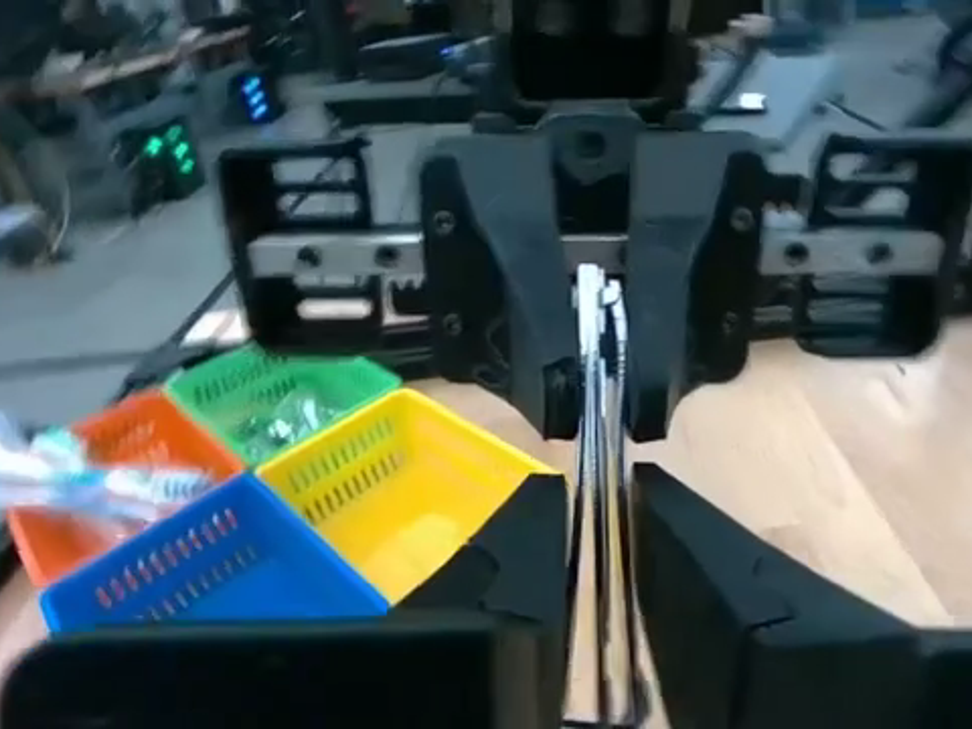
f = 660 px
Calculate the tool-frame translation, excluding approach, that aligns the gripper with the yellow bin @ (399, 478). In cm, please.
Go 10.6 centimeters left and 16.7 centimeters down.

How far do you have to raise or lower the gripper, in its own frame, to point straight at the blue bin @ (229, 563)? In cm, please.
Move the gripper 18.1 centimeters down.

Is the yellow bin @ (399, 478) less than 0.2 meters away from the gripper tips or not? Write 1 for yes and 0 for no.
0

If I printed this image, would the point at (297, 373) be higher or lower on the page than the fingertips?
In the image, the point at (297, 373) appears higher than the fingertips.

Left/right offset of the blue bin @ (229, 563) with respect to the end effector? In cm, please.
Something like 19.1 centimeters left.

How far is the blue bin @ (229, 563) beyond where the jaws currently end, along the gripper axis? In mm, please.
The blue bin @ (229, 563): 223 millimeters.

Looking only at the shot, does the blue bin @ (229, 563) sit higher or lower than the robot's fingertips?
In the shot, the blue bin @ (229, 563) appears lower than the robot's fingertips.

